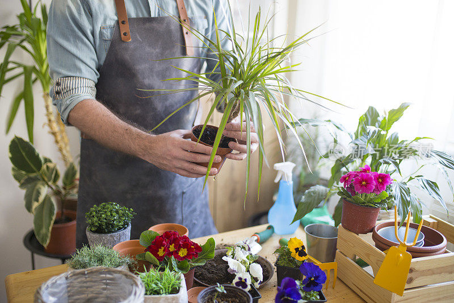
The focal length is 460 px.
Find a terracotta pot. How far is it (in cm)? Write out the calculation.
Pixel: (424, 250)
Opposite edges: (372, 235), (446, 244)
Size in the image = sqrt((446 - 372)**2 + (244 - 235)**2) = 75 px
True size ~ 17.5 cm
Depth = focal length * true size / size in the image = 460 * 17.5 / 75 = 107.3 cm
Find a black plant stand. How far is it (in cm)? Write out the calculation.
Pixel: (39, 248)
Opposite edges: (23, 239), (63, 262)
Size in the image = sqrt((63 - 23)**2 + (262 - 239)**2) = 46 px
True size ~ 19.2 cm
Depth = focal length * true size / size in the image = 460 * 19.2 / 46 = 192.0 cm
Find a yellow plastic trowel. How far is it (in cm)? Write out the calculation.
Pixel: (396, 262)
Opposite edges: (389, 290), (410, 212)
Size in the image = sqrt((410 - 389)**2 + (290 - 212)**2) = 81 px
True size ~ 17.7 cm
Depth = focal length * true size / size in the image = 460 * 17.7 / 81 = 100.5 cm
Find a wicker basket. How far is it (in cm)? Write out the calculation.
Pixel: (91, 286)
Opposite edges: (37, 290), (142, 285)
Size in the image = sqrt((142 - 37)**2 + (290 - 285)**2) = 105 px
True size ~ 18.8 cm
Depth = focal length * true size / size in the image = 460 * 18.8 / 105 = 82.4 cm
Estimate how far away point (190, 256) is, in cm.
98.5
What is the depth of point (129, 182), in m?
1.48
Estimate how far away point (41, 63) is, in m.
1.97
